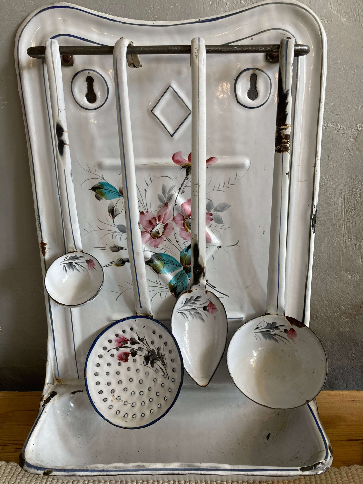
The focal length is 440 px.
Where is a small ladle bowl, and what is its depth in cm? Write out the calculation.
Position in the image: (277, 361)
Edge pixels: (232, 338), (322, 386)
Size in pixels = √((322 − 232)² + (386 − 338)²) = 102 px
True size ≈ 11.9 cm
Depth = focal length × true size ÷ size in pixels = 440 × 11.9 ÷ 102 = 51.3 cm
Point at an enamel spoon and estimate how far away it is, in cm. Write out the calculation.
Position in the image: (134, 340)
Edge pixels: (122, 38), (137, 427)
Size in pixels = √((137 − 122)² + (427 − 38)²) = 389 px
True size ≈ 46.1 cm
Depth = focal length × true size ÷ size in pixels = 440 × 46.1 ÷ 389 = 52.1 cm
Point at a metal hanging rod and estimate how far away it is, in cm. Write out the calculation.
Position in the image: (168, 49)
Edge pixels: (26, 51), (309, 49)
Size in pixels = √((309 − 26)² + (51 − 49)²) = 283 px
True size ≈ 28.5 cm
Depth = focal length × true size ÷ size in pixels = 440 × 28.5 ÷ 283 = 44.3 cm
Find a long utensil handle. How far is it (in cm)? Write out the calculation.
Position in the image: (130, 179)
Edge pixels: (119, 40), (144, 315)
Size in pixels = √((144 − 119)² + (315 − 40)²) = 276 px
True size ≈ 29.5 cm
Depth = focal length × true size ÷ size in pixels = 440 × 29.5 ÷ 276 = 47.0 cm
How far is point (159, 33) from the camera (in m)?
0.468
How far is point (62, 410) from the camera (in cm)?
53.5
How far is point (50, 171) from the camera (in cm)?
50.7
